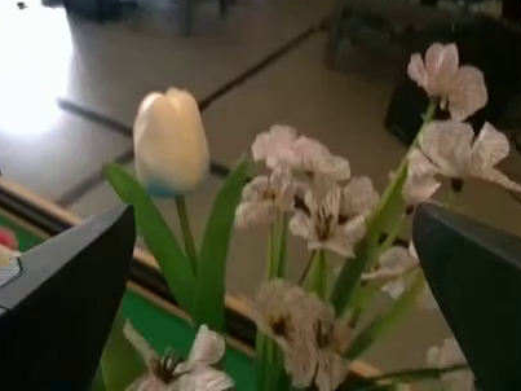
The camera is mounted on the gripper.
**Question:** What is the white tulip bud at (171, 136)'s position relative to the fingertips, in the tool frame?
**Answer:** 0.041 m to the left, 0.001 m up, 0.069 m forward.

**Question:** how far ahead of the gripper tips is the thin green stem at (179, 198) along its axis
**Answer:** 0.068 m.

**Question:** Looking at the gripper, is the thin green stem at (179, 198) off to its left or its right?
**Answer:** Left.

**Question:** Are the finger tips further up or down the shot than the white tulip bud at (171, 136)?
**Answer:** Down.

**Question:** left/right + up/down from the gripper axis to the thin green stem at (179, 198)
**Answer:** 0.039 m to the left, 0.026 m down.

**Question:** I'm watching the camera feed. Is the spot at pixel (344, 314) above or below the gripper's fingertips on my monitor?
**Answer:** Below.

